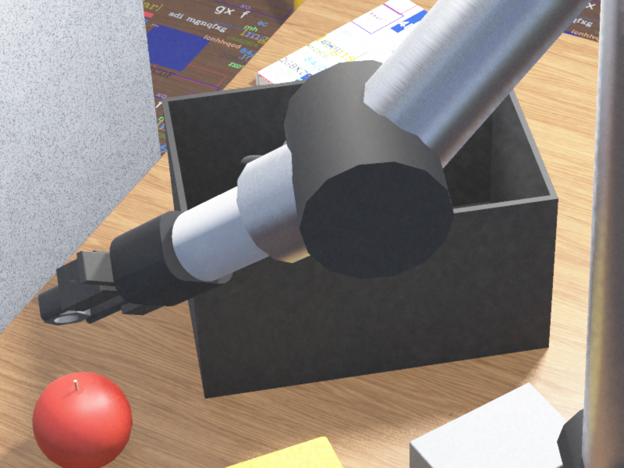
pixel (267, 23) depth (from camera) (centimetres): 313
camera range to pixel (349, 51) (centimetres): 193
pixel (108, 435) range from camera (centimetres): 150
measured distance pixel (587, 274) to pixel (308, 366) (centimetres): 28
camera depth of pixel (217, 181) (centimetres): 169
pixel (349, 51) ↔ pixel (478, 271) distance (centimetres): 45
